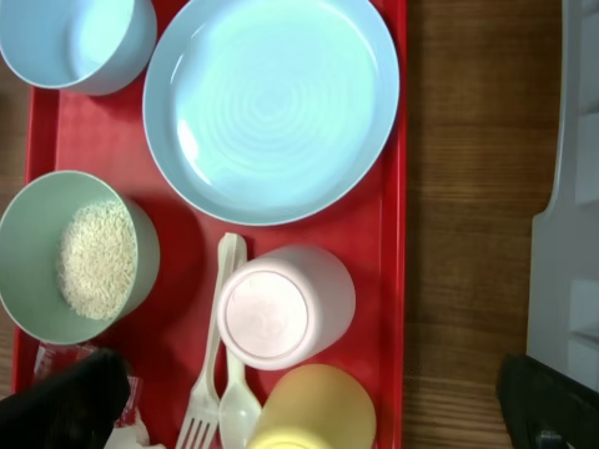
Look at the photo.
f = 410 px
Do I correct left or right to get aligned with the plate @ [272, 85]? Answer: Left.
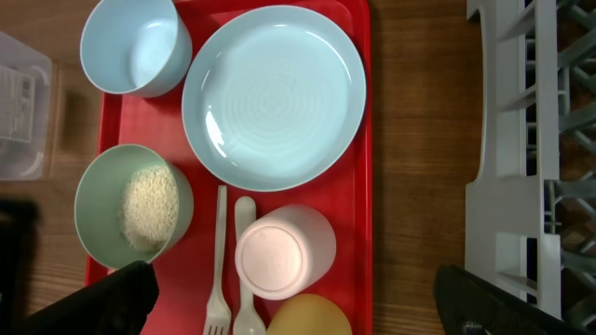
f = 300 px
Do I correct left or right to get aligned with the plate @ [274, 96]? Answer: Left.
